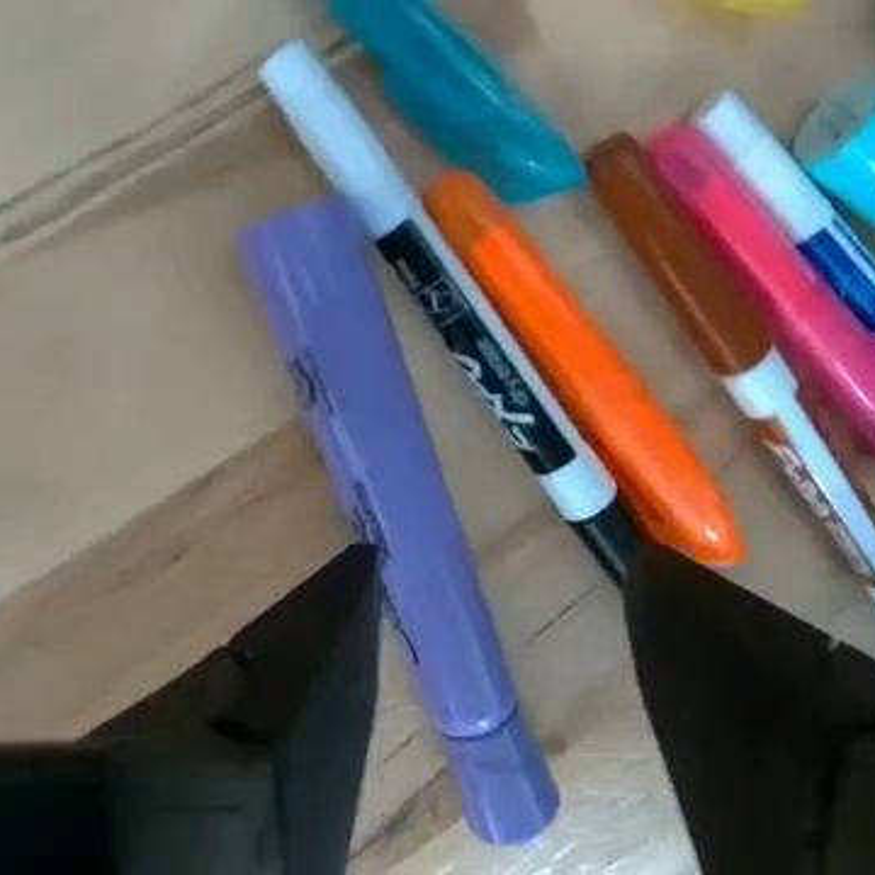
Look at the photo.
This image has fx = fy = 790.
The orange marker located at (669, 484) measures 1.2 centimetres across.
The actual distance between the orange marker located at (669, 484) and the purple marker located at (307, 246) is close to 7.3 centimetres.
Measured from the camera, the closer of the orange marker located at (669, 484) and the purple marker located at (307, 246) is the purple marker.
